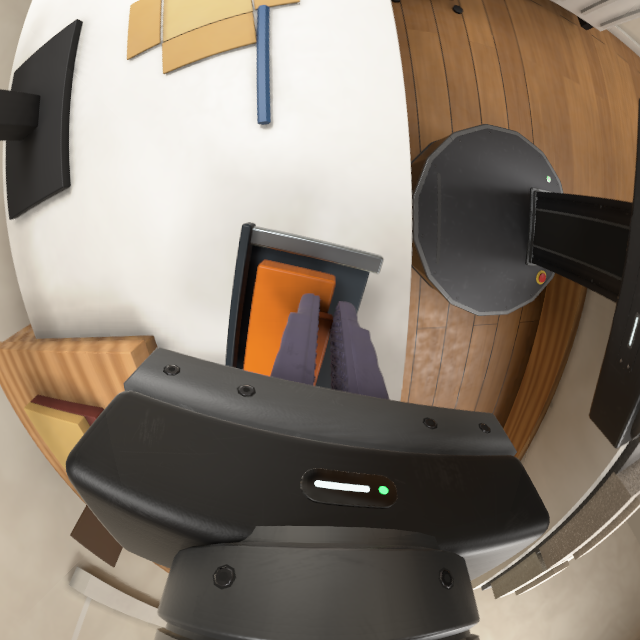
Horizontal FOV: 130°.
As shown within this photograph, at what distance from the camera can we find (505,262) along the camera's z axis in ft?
2.33

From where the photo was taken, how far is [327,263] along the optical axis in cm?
20.1

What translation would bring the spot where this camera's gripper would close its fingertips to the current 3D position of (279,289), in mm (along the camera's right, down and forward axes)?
(-30, -16, -3)

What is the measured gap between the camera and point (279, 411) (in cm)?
6.4

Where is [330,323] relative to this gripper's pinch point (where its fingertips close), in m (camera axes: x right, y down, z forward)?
(0.003, 0.006, -0.005)

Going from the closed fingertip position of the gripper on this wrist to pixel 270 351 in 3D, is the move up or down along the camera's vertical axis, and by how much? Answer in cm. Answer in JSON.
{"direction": "down", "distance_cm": 2.6}

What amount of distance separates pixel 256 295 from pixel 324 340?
5.4cm

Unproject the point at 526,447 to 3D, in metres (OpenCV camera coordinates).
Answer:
(1.008, 0.623, 1.018)

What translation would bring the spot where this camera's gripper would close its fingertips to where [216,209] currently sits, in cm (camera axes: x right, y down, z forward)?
(-10.1, -10.0, 5.3)

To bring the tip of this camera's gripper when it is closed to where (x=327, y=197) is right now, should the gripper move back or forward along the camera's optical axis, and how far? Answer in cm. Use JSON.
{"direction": "forward", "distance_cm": 4.9}

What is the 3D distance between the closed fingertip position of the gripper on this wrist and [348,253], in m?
0.04

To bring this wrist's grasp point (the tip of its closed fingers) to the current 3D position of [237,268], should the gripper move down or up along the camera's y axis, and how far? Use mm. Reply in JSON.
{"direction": "up", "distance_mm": 32}

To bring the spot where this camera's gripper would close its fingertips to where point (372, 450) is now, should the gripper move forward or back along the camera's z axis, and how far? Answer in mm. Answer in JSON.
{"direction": "back", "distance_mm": 128}

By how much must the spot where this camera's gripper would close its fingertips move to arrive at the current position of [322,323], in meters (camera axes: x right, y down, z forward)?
(-0.002, 0.006, -0.005)

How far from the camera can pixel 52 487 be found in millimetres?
538

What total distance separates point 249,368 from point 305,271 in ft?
0.28

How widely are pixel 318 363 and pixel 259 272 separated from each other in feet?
0.24

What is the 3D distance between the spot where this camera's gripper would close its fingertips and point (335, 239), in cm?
9.6

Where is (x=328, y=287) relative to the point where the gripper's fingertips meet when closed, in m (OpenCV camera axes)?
(0.002, -0.018, -0.004)

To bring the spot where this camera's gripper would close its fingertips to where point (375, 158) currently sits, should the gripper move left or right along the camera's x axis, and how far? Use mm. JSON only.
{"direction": "right", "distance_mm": 46}
